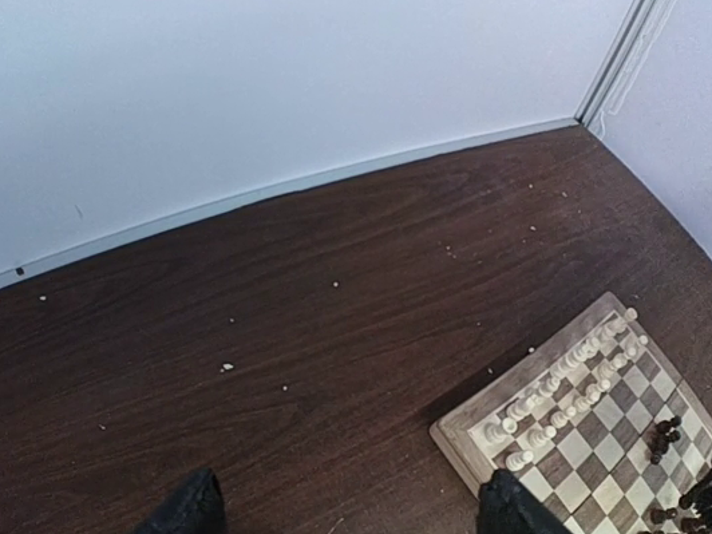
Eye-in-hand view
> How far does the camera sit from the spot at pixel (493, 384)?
The z-distance from the camera to the spot at pixel (493, 384) is 39.2 cm.
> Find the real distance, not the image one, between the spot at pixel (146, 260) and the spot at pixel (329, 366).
A string stretched from the spot at pixel (146, 260) to the spot at pixel (329, 366) would measure 22.0 cm.
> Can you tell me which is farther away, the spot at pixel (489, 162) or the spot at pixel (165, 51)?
Of the spot at pixel (489, 162) and the spot at pixel (165, 51), the more distant from the viewpoint is the spot at pixel (489, 162).
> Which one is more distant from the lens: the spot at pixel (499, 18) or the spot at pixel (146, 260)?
Of the spot at pixel (499, 18) and the spot at pixel (146, 260), the one with the larger depth is the spot at pixel (499, 18).
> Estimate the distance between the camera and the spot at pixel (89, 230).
Along the camera's viewing axis, the spot at pixel (89, 230) is 44.1 cm out.
